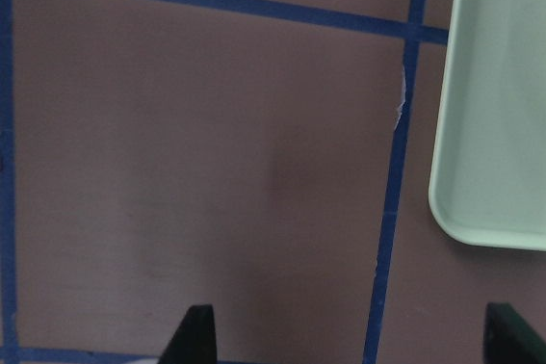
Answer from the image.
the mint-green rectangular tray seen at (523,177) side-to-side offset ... Right: 0.124 m.
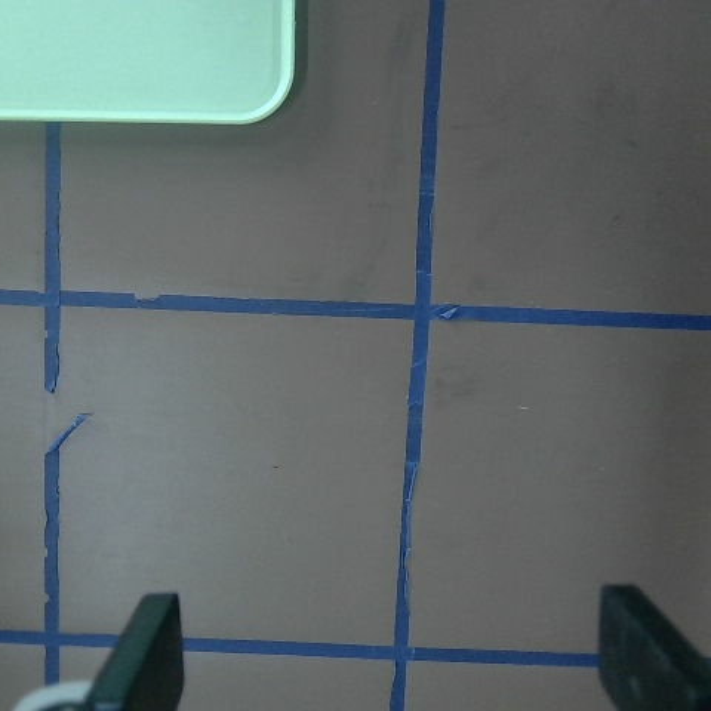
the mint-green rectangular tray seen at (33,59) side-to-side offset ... Left: 0.206 m.
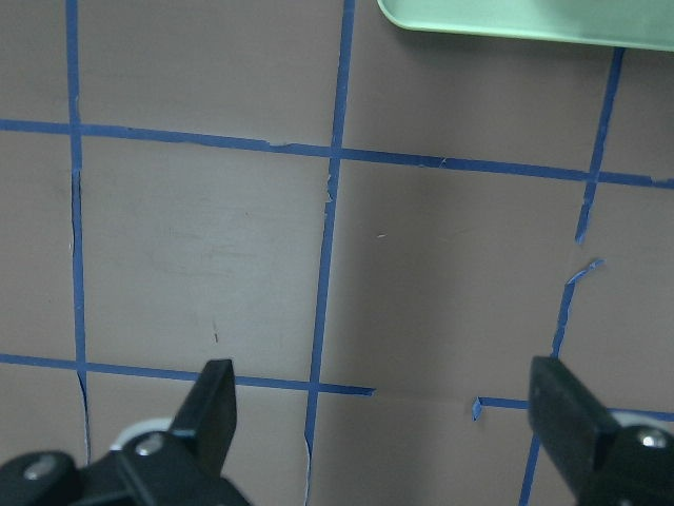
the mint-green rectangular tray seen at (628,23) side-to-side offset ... Right: 0.225 m.
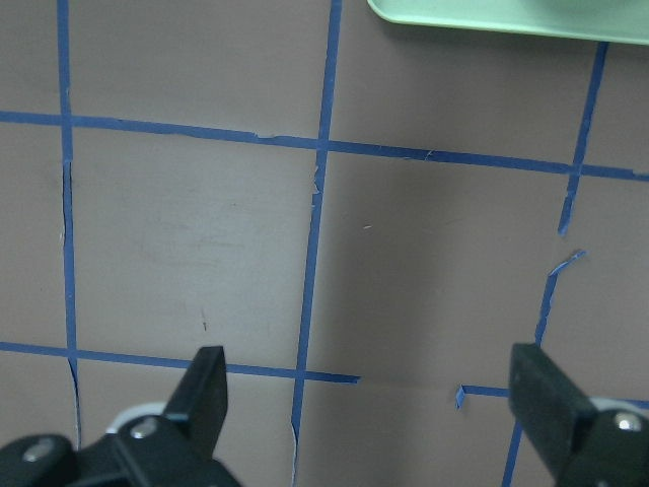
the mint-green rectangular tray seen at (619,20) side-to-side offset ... Right: 0.232 m.
